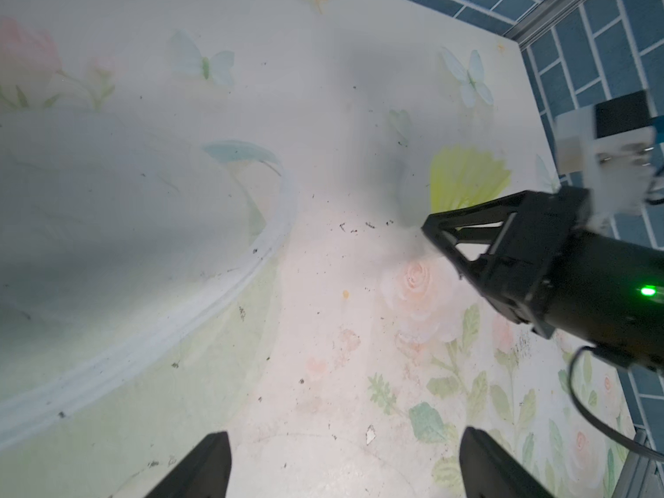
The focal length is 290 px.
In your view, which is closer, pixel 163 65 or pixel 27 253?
pixel 27 253

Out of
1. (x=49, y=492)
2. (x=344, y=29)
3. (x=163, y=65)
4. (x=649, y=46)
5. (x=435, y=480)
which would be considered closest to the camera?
(x=49, y=492)

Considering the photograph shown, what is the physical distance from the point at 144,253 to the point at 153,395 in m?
0.076

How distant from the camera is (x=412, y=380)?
0.257m

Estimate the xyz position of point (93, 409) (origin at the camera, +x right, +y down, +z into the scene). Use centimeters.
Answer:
(-12.1, 7.7, 15.1)

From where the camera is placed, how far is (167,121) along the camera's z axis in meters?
0.202

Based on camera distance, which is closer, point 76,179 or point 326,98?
point 76,179

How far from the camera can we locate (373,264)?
26.3cm

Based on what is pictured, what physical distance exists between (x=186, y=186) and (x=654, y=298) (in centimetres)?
26.4

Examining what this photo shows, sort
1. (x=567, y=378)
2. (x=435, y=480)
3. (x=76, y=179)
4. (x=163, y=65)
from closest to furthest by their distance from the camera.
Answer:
(x=76, y=179)
(x=163, y=65)
(x=435, y=480)
(x=567, y=378)

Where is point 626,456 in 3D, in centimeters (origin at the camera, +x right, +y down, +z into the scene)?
(50.8, 33.1, 46.2)

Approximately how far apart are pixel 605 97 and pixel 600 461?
1.768ft

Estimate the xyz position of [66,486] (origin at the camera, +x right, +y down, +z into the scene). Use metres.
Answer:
(-0.127, 0.106, 0.140)

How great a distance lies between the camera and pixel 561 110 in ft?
1.725

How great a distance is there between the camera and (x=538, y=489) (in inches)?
2.37

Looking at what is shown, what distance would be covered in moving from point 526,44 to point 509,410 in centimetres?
57.8

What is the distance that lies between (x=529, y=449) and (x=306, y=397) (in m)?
0.304

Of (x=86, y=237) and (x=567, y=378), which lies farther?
(x=567, y=378)

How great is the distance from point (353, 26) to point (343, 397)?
0.336 m

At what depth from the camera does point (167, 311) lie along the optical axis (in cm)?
17.7

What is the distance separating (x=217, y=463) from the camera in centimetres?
8.1

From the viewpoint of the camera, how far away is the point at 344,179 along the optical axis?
267mm

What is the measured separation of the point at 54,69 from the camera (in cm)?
17.8
